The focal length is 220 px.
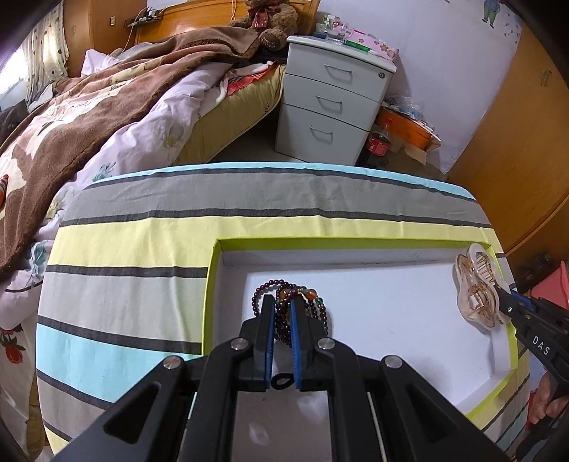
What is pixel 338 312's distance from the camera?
0.456ft

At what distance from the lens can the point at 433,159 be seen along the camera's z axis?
1052 mm

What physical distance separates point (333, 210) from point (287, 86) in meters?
0.782

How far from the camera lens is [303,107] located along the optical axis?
29.69 inches

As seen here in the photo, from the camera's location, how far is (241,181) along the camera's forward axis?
0.623 feet

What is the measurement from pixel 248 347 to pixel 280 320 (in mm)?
46

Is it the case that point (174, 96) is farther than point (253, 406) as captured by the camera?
Yes

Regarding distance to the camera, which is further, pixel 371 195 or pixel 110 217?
pixel 371 195

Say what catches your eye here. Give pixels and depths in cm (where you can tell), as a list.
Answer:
- white three-drawer nightstand [330, 103]: 70.3 cm
- brown blanket [89, 106]
- striped cloth [142, 248]: 14.5 cm
- dark red beaded bracelet [316, 305]

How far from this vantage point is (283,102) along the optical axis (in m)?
0.765

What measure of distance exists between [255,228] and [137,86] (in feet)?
2.291

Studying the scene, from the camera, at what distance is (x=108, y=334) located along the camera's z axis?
0.354 ft

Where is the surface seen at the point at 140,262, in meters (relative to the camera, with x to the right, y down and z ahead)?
(-0.105, 0.014, 0.139)

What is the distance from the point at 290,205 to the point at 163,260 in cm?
11.1

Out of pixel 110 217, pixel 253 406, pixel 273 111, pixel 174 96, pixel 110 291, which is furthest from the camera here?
pixel 273 111

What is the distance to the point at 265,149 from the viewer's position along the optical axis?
99.0cm

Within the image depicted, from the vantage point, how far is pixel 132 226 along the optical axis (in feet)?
0.502

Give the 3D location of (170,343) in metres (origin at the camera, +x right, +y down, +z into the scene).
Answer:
(-0.070, 0.062, 0.115)
